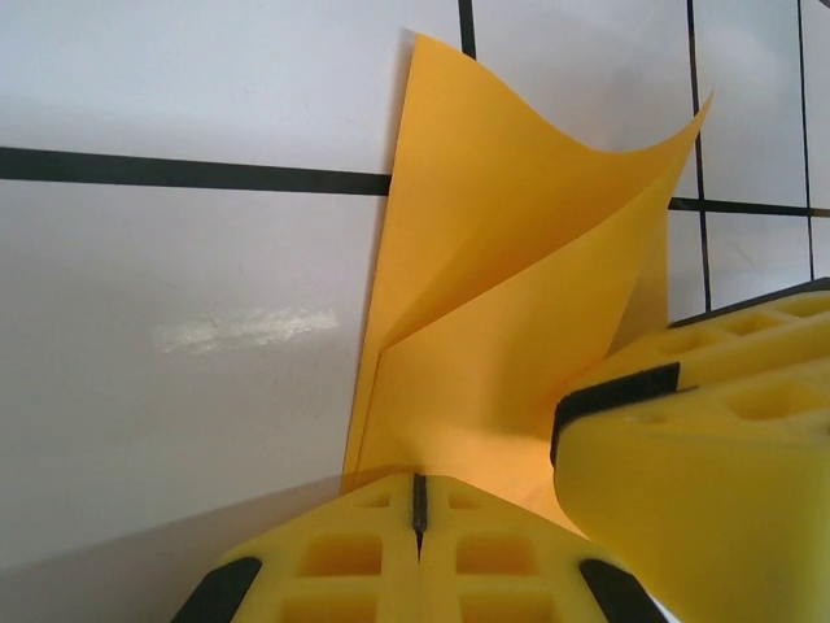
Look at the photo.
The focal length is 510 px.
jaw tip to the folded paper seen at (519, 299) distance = 4.3 cm
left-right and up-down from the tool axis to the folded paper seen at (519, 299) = 2.0 cm to the right, 2.9 cm up
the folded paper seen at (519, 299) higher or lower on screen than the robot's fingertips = higher
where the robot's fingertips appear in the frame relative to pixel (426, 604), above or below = above
